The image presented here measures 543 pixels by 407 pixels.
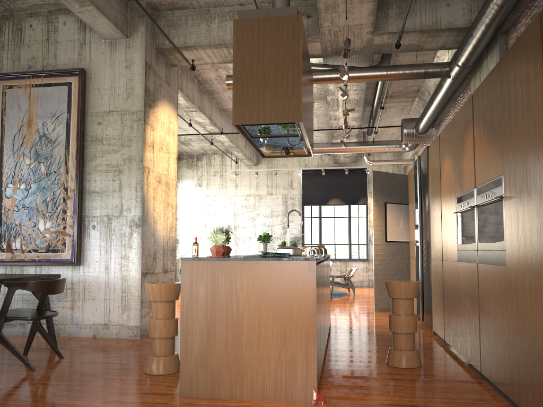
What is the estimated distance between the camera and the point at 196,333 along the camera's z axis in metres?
4.28

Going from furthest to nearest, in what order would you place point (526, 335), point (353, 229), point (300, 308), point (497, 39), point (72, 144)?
point (353, 229), point (72, 144), point (497, 39), point (300, 308), point (526, 335)

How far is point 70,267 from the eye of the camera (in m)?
7.34

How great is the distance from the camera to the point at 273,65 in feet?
14.4

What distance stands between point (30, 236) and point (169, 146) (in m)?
2.72

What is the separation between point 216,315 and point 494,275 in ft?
8.52

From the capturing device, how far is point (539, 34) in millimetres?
3312

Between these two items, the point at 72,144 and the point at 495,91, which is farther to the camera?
the point at 72,144

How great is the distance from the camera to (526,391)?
11.9ft

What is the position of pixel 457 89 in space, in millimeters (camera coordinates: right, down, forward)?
(3551, -2473, 8981)

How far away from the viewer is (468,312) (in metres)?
5.29

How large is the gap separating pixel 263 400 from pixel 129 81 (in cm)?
542

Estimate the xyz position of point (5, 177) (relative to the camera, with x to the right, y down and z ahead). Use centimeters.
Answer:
(-428, -66, 755)

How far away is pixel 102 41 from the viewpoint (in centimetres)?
752

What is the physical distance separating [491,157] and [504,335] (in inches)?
64.1

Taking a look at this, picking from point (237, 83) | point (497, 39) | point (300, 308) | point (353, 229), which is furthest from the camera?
point (353, 229)

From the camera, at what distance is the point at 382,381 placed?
4.77 metres

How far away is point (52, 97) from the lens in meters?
7.52

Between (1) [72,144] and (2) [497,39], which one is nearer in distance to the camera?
(2) [497,39]

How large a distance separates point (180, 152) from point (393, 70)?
12.3 meters

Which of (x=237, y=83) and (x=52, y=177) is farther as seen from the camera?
(x=52, y=177)

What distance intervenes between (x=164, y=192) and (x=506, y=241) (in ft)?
18.6

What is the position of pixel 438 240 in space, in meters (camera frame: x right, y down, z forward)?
(2.45, 0.33, 6.89)
